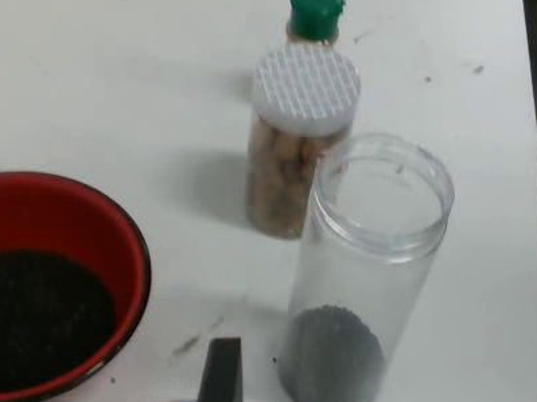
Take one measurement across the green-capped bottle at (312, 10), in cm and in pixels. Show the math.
Physical size ≈ 3.5 cm
Edges: (291, 10), (343, 10)
Apparent size = 343 − 291 = 52 px
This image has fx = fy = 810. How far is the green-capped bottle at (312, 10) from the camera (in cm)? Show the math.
Distance from the camera = focal length × physical size / apparent size = 810 × 3.5 / 52 = 54.5 cm
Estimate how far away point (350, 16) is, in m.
0.700
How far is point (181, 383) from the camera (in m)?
0.488
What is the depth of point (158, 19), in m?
0.675
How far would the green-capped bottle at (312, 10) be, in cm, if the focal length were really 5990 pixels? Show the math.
Distance from the camera = focal length × physical size / apparent size = 5990 × 3.5 / 52 = 403.2 cm
